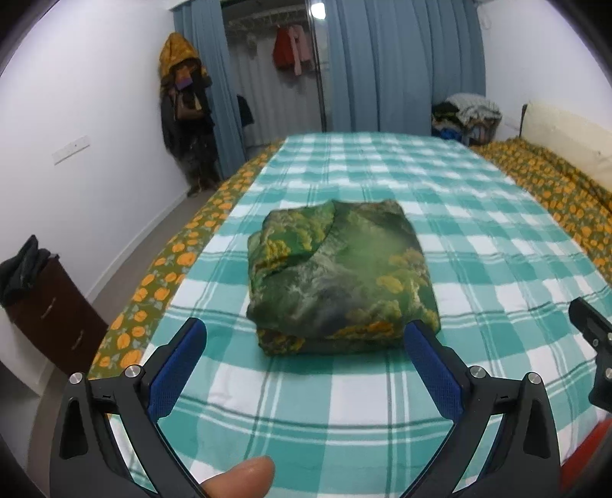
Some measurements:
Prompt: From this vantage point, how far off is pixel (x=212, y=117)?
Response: The camera sees pixel (x=212, y=117) at a depth of 2094 mm.

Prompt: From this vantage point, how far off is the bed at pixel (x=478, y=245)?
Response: The camera sees the bed at pixel (x=478, y=245) at a depth of 453 mm.

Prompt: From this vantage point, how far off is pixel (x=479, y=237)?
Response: The camera sees pixel (x=479, y=237) at a depth of 476 mm.

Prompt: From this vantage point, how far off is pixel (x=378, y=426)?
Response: The camera sees pixel (x=378, y=426) at a depth of 219 mm.

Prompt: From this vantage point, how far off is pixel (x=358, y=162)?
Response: The camera sees pixel (x=358, y=162) at a depth of 1090 mm.

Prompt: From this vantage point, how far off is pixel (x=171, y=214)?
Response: The camera sees pixel (x=171, y=214) at a depth of 2284 mm.

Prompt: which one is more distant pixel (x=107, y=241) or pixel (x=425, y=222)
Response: Comparing pixel (x=425, y=222) and pixel (x=107, y=241), the more distant object is pixel (x=107, y=241).

